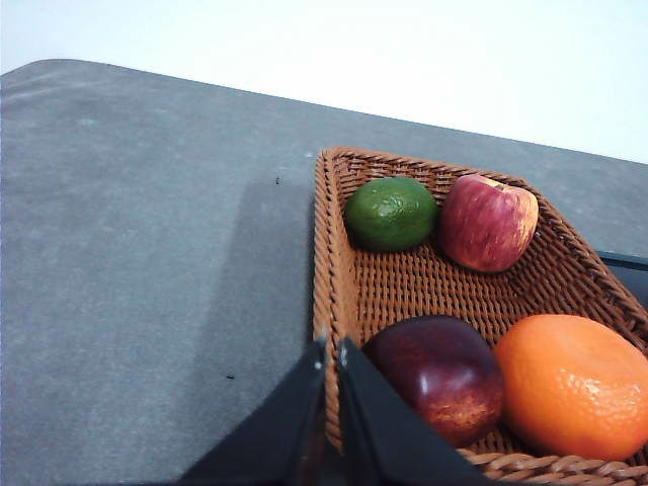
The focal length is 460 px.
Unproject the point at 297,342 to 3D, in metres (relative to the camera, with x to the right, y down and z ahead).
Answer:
(-0.025, 0.062, 0.286)

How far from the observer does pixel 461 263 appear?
35.7cm

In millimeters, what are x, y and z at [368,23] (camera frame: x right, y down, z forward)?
(44, -311, 657)

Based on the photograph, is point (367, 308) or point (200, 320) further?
point (367, 308)

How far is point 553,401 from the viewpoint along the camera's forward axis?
20.8 centimetres

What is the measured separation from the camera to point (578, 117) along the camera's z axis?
2.434ft

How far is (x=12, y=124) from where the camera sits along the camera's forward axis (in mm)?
461

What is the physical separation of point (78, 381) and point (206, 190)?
22.3 cm

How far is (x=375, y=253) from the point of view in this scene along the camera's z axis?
0.364 metres

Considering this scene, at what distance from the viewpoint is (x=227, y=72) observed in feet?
2.269

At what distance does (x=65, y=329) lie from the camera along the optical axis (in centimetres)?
26.1

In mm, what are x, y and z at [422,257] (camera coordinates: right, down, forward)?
(70, 12, 374)

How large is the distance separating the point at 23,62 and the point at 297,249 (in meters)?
0.592

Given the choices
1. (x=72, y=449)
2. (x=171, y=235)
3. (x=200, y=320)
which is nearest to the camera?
(x=72, y=449)

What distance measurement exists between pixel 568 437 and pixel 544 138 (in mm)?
657

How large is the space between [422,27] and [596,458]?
61.0cm

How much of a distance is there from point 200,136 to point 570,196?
460mm

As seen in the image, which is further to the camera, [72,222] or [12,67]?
[12,67]

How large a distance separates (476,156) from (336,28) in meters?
0.270

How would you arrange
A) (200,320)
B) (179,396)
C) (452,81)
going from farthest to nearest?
(452,81)
(200,320)
(179,396)

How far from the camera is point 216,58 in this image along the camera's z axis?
680mm

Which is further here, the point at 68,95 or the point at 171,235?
the point at 68,95

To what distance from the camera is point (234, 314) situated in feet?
0.972
